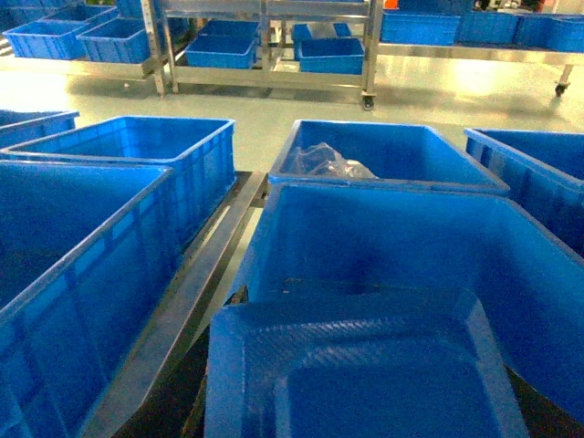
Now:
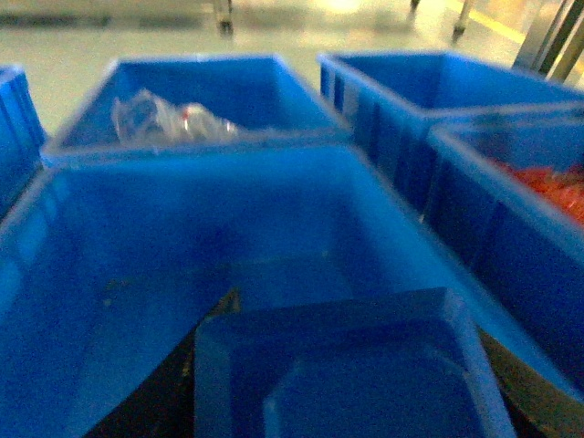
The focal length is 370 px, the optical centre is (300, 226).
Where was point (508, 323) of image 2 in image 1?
out of view
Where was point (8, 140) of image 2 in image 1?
[218, 169]
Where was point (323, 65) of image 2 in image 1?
[471, 136]
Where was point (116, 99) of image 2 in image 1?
[298, 147]
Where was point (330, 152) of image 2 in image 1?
[488, 201]
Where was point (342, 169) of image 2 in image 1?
[498, 216]
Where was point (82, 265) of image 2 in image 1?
[280, 256]
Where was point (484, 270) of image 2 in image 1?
out of view
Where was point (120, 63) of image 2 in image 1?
[302, 121]
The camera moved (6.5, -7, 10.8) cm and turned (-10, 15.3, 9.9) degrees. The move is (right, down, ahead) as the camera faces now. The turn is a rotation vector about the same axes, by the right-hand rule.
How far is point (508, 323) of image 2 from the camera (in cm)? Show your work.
In image 1: out of view, so can't triangulate
Estimated depth ≈ 21.3 cm
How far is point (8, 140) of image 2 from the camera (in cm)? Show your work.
In image 1: (218, 169)
Lens distortion: small
Without the rotation = (218, 169) rotated by (10, -15.3, -9.9) degrees = (82, 117)
Disparity in x = 82 − 8 = 74 px
Pixels from centre = 82 − 300 = -218 px
Depth = (focal length × move right − pixels from centre × move ahead) ÷ disparity = (370 × 6.5 − (-218) × 10.8) ÷ 74 = (2405 − (-2354.4)) ÷ 74 = 4759.4 ÷ 74 = 64.3 cm
